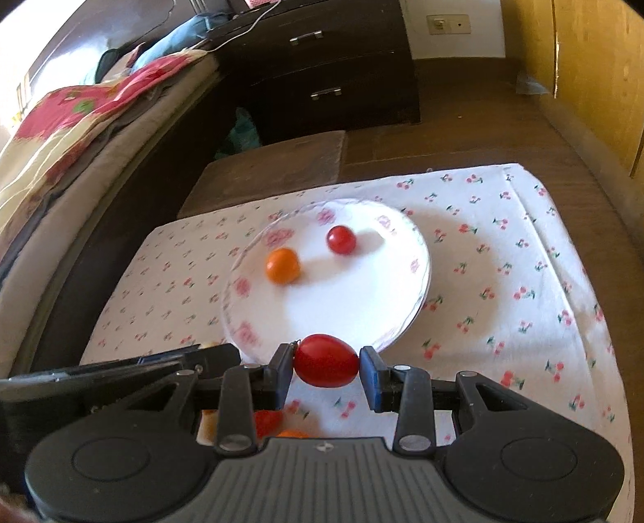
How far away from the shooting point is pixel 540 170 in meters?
0.645

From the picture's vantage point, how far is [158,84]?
564 millimetres

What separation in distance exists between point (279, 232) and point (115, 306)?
0.908 ft

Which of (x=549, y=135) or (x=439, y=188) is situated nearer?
(x=439, y=188)

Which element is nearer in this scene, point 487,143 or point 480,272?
point 480,272

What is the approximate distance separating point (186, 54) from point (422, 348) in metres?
0.867

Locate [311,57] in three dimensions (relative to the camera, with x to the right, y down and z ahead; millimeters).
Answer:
(-32, -605, 759)

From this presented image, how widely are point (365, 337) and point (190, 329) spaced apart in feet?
0.630

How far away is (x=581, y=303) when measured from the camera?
0.185 meters

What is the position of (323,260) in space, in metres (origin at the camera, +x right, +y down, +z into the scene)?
(0.001, -0.001, 0.301)

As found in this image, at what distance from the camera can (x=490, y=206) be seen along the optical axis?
0.936 ft

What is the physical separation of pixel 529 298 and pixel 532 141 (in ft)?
2.631

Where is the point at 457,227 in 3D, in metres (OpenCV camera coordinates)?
(0.134, -0.035, 0.283)

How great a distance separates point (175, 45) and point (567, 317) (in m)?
1.140

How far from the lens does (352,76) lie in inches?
31.47

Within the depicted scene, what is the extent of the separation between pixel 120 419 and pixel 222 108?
924 mm

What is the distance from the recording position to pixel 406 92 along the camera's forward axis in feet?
2.682

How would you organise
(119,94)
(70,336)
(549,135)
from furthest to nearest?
(549,135) > (119,94) > (70,336)

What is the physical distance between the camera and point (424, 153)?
2.608ft

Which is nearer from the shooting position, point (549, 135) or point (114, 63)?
point (549, 135)

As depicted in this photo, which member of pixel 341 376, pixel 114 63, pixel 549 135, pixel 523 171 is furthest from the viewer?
pixel 114 63

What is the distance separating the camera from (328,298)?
0.892ft

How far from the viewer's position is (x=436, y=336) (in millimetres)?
222
